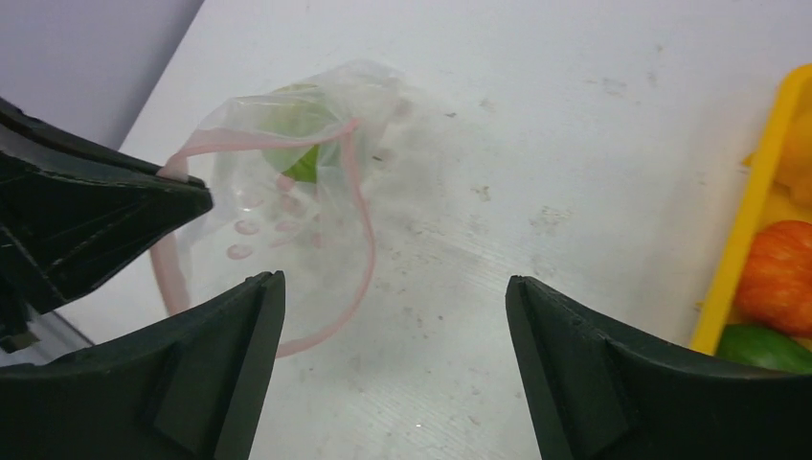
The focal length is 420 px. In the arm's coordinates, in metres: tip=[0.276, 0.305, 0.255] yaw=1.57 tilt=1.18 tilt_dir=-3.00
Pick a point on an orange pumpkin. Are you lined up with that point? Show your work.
Orange pumpkin: at (774, 292)
Where the gripper would land if lowered straight down: (487, 323)
Error right in the image ≈ 0.198 m
Error up in the image ≈ 0.012 m
Image right, in the arm's axes = (cos(yaw), sin(yaw)) = (cos(1.57), sin(1.57)) = (0.001, 1.000)
Image up, in the arm's axes = (-sin(yaw), cos(yaw)) = (-1.000, 0.001)
Move = error right × image right + error up × image up = 0.198 × (0.001, 1.000) + 0.012 × (-1.000, 0.001) = (-0.012, 0.198) m
New position = tip + move = (0.276, 0.305) + (-0.012, 0.198) = (0.264, 0.503) m
Distance to move = √((-0.012)² + 0.198²) = 0.198 m
Lined up (within 0.02 m)? 0.198 ≥ 0.02, so no
